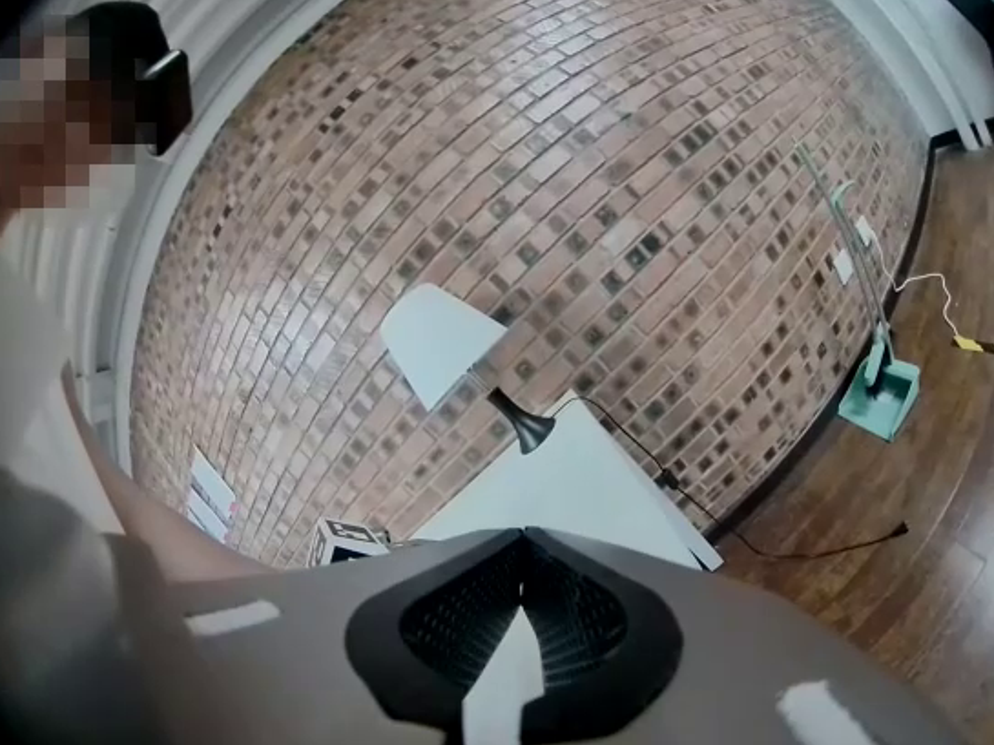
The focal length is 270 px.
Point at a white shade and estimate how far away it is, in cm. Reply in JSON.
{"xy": [433, 335], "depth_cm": 42.7}
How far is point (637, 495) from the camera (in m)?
0.226
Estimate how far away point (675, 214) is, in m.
0.537
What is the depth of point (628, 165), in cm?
51.6
